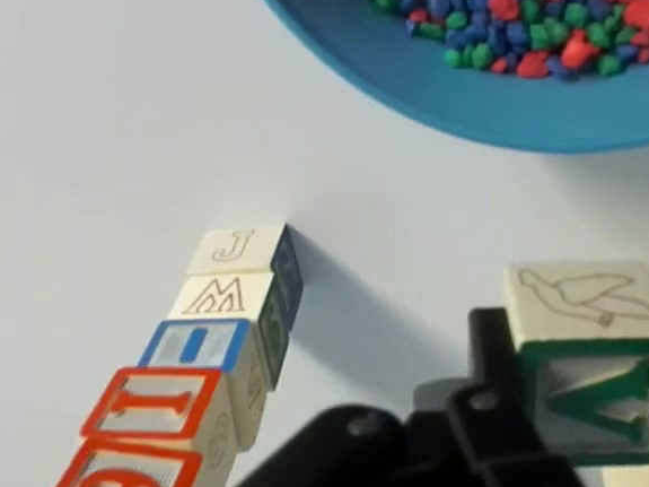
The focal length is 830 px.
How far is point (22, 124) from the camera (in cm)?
28.9
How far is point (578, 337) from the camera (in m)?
0.146
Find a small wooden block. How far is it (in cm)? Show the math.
Position in the image: (212, 344)
Edges: (167, 320), (265, 401)
Apparent size = √((265 - 167)² + (401 - 320)²) = 127 px
Real size ≈ 3.9 cm
Depth = focal length · real size / apparent size = 830 · 3.9 / 127 = 25.5 cm
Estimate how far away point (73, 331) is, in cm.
34.1
